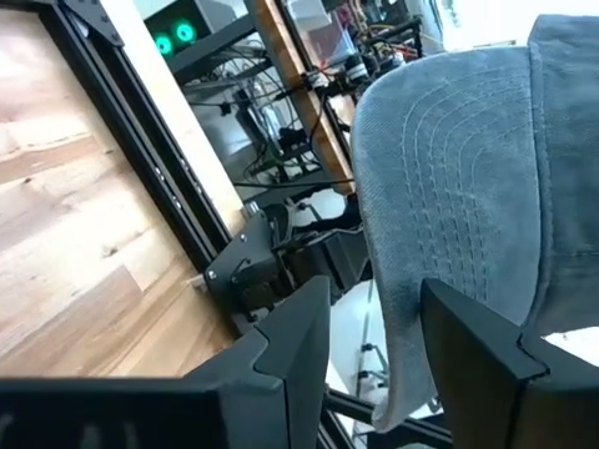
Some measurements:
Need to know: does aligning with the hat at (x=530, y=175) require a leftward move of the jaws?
no
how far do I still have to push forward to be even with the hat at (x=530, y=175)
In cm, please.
3.0 cm
